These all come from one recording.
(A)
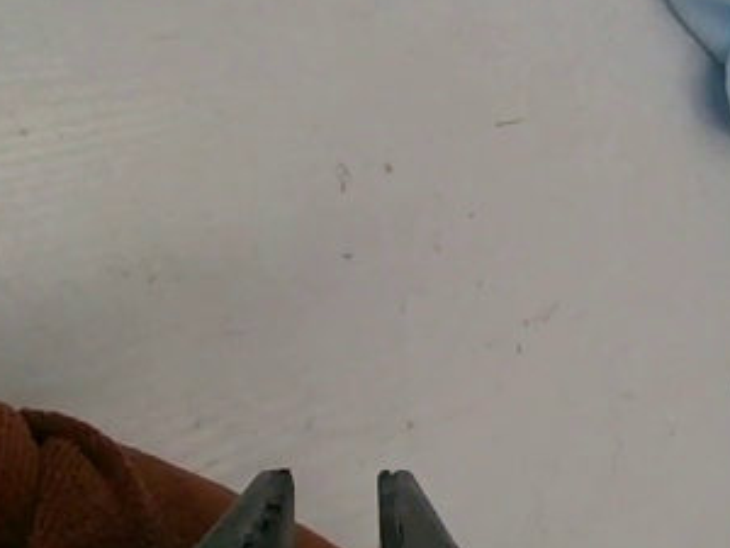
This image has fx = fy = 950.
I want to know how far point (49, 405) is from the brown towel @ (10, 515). 5.8 centimetres
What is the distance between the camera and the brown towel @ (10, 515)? 14.2 centimetres
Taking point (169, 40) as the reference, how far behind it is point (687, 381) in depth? 10.9 centimetres
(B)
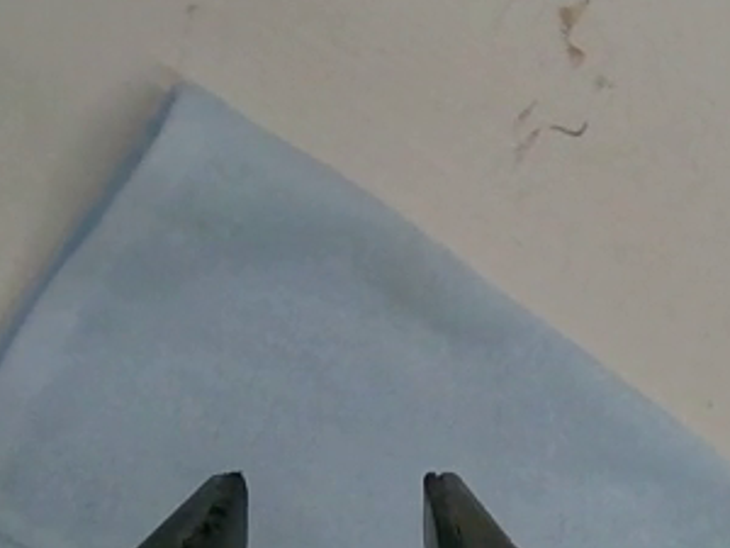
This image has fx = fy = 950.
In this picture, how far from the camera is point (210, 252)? 29.7 centimetres
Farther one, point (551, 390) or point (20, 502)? Point (551, 390)
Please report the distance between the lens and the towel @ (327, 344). 31.2 centimetres
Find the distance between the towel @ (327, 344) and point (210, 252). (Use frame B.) 4.9 centimetres
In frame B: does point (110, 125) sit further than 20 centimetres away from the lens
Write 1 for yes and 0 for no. 1
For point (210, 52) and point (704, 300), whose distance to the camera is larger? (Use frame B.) Point (704, 300)
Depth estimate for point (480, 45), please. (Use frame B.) 33.8 centimetres
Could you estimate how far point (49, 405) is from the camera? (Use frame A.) 19.7 centimetres
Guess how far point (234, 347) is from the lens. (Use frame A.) 22.4 centimetres
